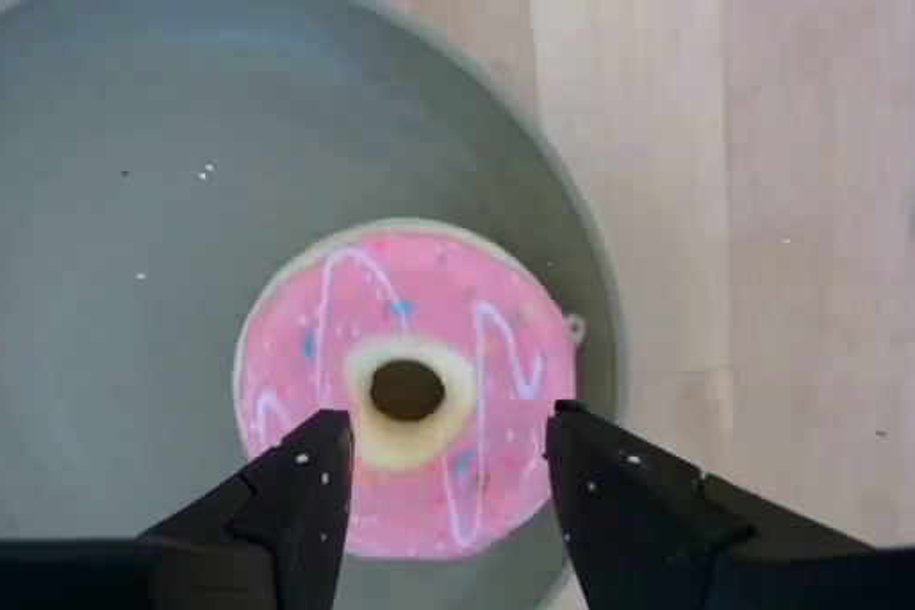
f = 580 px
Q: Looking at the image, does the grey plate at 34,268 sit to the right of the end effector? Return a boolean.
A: false
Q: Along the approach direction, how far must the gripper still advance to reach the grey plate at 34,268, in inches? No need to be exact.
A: 2 inches
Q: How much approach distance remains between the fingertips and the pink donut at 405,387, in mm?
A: 24 millimetres
